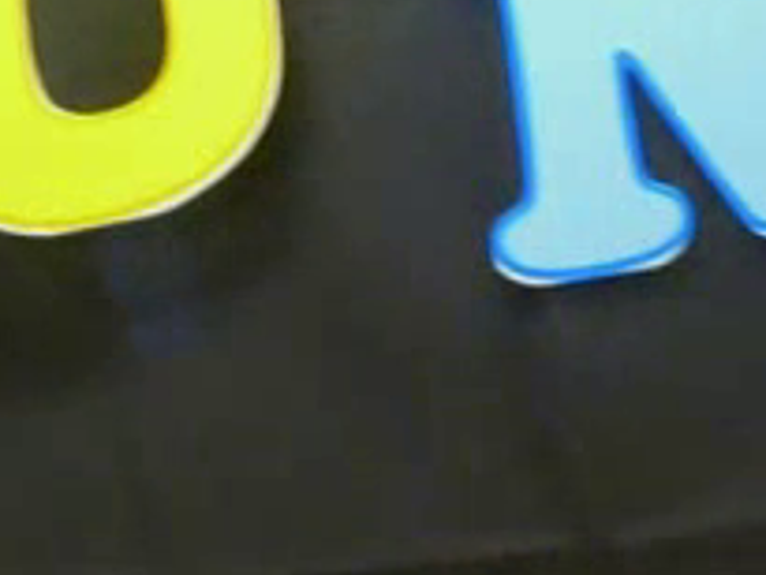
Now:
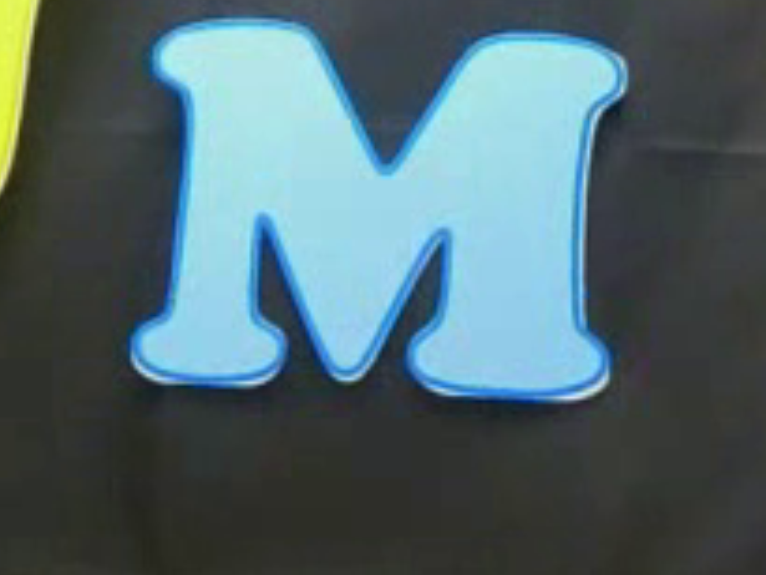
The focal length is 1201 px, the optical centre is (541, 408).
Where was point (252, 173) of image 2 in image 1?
[593, 5]
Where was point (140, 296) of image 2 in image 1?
[488, 185]
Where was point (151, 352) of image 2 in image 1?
[519, 250]
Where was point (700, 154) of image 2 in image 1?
out of view
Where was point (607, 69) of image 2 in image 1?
out of view
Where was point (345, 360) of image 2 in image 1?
out of view
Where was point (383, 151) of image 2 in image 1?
out of view
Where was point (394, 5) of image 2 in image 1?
out of view
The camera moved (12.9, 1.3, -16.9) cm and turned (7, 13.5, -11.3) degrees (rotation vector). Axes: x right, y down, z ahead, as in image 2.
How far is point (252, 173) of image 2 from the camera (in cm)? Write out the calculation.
Match in image 1: (593, 5)
Lens distortion: too large to triangulate
Depth by eye ≈ 83.7 cm
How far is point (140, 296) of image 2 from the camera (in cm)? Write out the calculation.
Match in image 1: (488, 185)
Lens distortion: too large to triangulate
Depth by eye ≈ 83.6 cm
